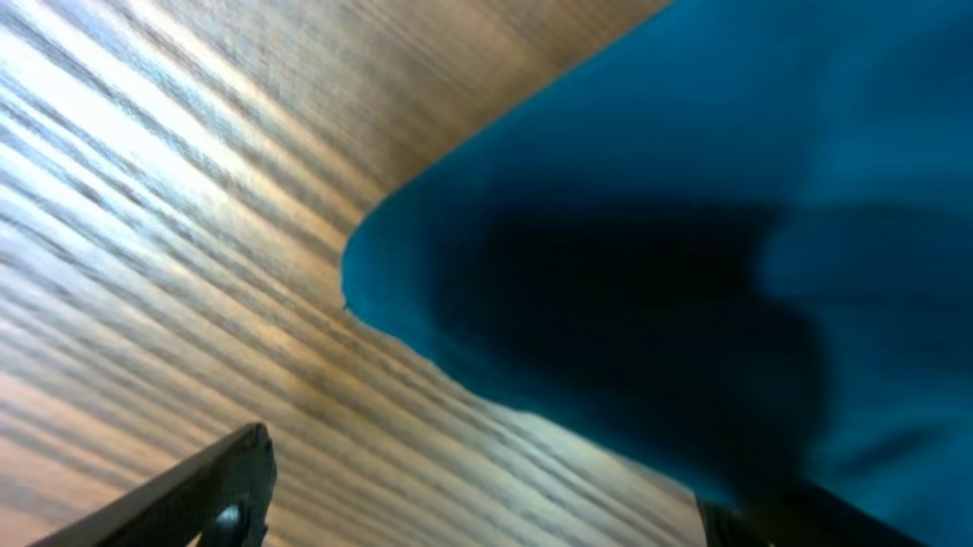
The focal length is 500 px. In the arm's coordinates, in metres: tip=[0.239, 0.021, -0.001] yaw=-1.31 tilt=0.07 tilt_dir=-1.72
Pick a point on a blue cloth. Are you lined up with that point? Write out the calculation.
Blue cloth: pixel (671, 265)
Spot straight below the gripper: (478, 402)
Error right in the image ≈ 0.037 m
Error up in the image ≈ 0.033 m
Image right, in the arm's axes = (cos(yaw), sin(yaw)) = (cos(-1.31), sin(-1.31)) = (0.258, -0.966)
Image up, in the arm's axes = (-sin(yaw), cos(yaw)) = (0.966, 0.258)
Move = error right × image right + error up × image up = 0.037 × (0.258, -0.966) + 0.033 × (0.966, 0.258) = (0.041, -0.027) m
Goal = tip + move = (0.239, 0.021) + (0.041, -0.027) = (0.280, -0.006) m
Length of the move = √(0.041² + (-0.027)²) = 0.049 m
Lined up (within 0.02 m)? 0.049 ≥ 0.02, so no
